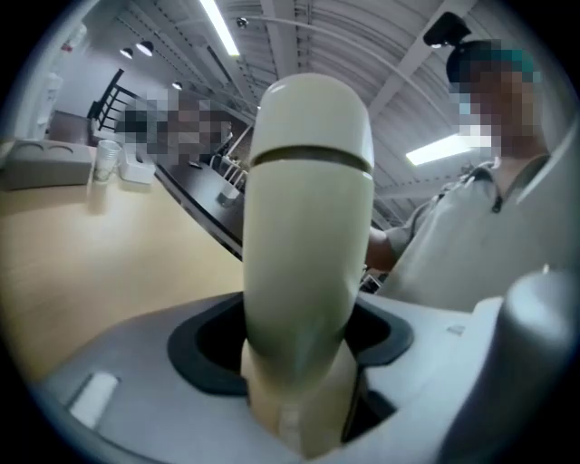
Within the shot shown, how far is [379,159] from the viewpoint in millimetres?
2561

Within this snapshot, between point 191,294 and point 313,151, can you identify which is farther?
point 191,294

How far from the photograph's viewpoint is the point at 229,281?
1.098ft

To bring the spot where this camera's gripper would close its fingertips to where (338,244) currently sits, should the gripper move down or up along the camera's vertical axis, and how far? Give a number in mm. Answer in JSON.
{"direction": "up", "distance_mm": 45}

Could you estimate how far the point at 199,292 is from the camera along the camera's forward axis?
24.7cm

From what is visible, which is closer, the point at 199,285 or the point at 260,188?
the point at 260,188

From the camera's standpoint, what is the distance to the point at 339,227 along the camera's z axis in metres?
0.061

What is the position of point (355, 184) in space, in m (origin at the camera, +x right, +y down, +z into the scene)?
(0.032, -0.021, 0.061)

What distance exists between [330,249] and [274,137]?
6.4cm

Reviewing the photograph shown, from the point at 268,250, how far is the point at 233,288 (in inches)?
12.90

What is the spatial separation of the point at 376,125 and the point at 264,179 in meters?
2.849

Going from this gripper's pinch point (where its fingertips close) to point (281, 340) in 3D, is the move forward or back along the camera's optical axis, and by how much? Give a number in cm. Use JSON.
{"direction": "back", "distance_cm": 3.9}

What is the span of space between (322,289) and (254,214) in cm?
5.3

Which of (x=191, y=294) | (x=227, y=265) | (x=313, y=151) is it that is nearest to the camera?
(x=313, y=151)

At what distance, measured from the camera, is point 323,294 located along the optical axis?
0.214ft

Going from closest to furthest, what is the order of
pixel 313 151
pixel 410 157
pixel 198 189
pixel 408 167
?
pixel 313 151, pixel 198 189, pixel 410 157, pixel 408 167

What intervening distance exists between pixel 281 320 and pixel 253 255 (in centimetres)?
4.1

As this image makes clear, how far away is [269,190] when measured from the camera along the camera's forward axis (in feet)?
0.208

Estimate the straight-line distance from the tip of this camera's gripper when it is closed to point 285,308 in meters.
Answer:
0.046

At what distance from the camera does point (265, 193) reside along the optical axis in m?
0.065

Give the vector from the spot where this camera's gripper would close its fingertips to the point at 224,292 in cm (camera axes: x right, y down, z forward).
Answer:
(-17.0, 10.6, 18.4)

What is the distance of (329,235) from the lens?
61 millimetres

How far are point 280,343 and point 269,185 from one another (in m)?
0.095

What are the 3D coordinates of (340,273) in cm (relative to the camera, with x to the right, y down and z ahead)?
(2.6, 2.4, 6.6)

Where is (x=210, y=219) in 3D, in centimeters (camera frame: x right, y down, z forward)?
(-35.6, -3.2, 55.6)

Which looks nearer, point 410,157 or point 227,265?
point 227,265

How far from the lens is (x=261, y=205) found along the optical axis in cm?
6.7
